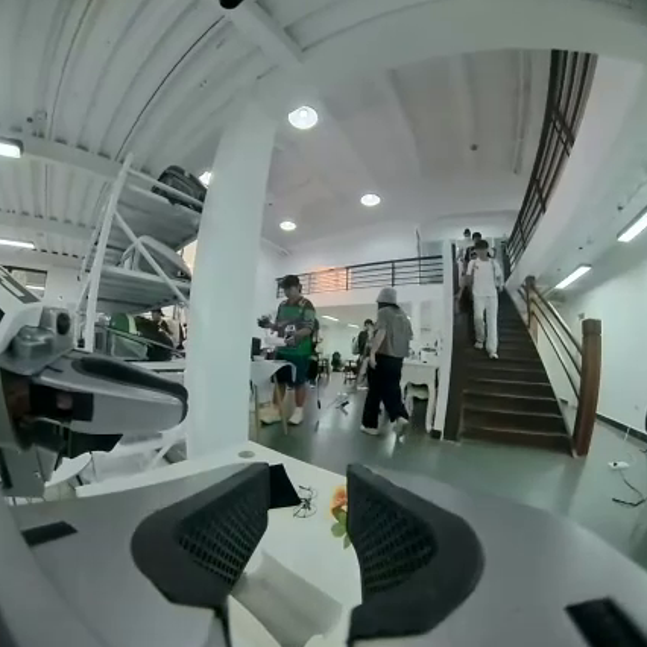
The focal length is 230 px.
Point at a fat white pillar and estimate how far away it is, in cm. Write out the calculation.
Pixel: (227, 290)
Endpoints: (193, 275), (257, 281)
Apparent span = √((257 - 193)² + (281 - 275)²) = 64 px
True span ≈ 31.4 cm
Depth = focal length · true span / apparent span = 230 · 31.4 / 64 = 112.8 cm
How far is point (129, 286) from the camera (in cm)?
109.3
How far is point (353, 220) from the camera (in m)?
6.763
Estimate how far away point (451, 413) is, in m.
2.044
